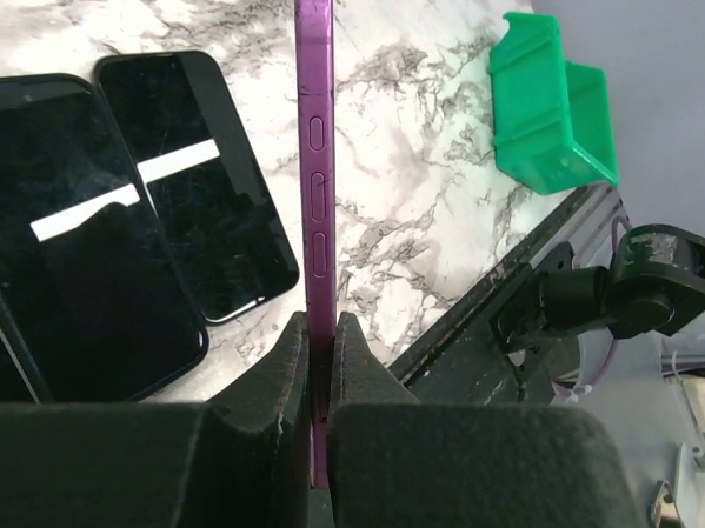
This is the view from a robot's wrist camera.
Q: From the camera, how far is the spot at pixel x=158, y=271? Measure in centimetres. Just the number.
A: 22.4
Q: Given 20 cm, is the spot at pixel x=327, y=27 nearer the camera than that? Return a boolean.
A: True
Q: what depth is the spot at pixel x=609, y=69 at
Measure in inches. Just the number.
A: 24.4
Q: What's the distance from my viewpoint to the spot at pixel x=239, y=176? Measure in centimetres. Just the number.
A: 26.5
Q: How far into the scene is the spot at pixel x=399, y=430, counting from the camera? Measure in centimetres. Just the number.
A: 3.2
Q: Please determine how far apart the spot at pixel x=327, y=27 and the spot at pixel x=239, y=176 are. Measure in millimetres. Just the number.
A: 182
